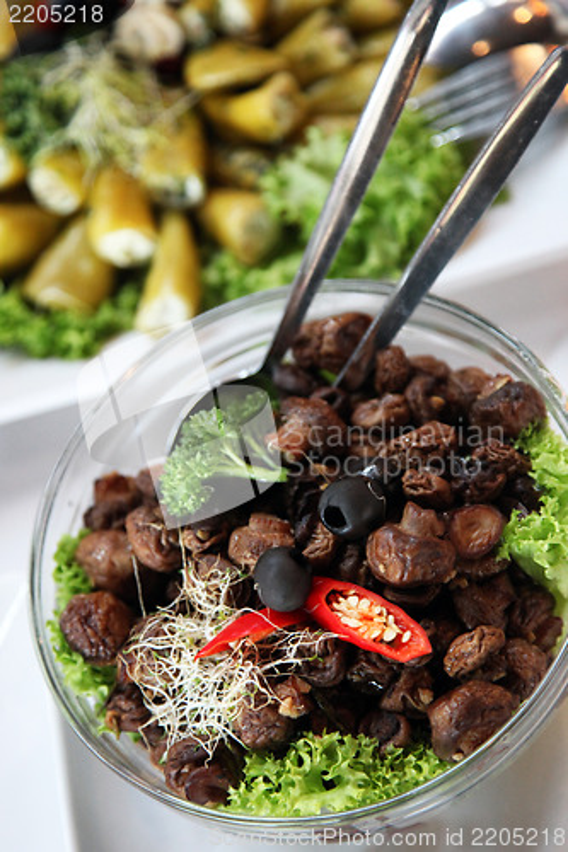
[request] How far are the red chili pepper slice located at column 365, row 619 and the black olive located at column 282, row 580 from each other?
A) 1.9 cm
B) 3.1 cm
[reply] B)
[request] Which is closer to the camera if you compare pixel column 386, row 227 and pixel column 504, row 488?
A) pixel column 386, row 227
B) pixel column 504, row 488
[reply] B)
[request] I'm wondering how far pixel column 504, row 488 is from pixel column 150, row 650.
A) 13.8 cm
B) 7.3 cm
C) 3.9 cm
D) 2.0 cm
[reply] A)
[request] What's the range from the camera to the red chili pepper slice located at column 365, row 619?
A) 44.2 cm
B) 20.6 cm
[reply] A)
